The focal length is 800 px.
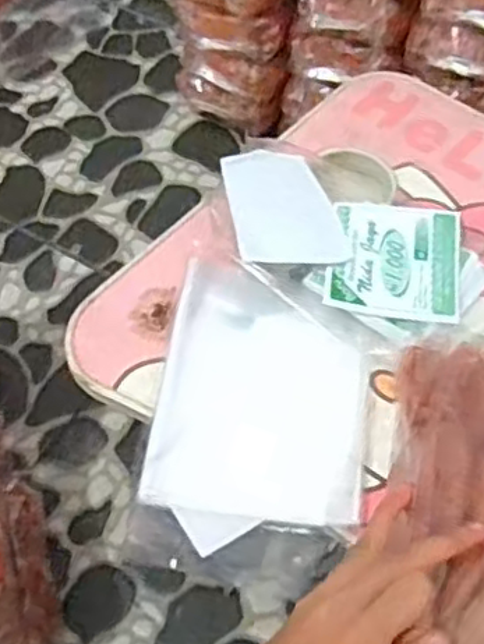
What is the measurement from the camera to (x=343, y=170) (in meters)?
0.621

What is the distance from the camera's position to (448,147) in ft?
2.098

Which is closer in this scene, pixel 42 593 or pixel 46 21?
pixel 42 593

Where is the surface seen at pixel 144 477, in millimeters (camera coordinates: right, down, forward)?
(-59, 94, 493)

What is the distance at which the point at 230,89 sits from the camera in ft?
3.023

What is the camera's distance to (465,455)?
0.445m

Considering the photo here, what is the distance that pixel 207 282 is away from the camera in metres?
0.558

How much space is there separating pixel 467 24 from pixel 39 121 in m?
0.539

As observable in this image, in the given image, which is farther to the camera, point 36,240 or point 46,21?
point 46,21

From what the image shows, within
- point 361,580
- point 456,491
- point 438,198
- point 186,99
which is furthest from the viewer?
point 186,99

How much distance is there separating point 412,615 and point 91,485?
0.439 meters

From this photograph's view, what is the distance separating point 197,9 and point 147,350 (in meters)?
0.475

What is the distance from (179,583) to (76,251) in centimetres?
38.2

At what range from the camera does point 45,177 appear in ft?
3.110

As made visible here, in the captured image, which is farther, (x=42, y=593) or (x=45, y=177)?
(x=45, y=177)

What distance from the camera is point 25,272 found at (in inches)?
34.53

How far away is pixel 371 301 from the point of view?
21.63 inches

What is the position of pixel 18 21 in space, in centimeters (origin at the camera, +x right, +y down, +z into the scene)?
(-31.1, -41.8, 108.7)

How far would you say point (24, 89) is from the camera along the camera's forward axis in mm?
1014

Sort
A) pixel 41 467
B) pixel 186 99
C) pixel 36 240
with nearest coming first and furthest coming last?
pixel 41 467, pixel 36 240, pixel 186 99

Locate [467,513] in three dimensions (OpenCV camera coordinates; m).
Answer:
(0.120, 0.101, 0.431)

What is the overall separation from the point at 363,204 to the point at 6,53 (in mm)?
678

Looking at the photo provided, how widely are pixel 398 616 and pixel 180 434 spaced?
0.187 m
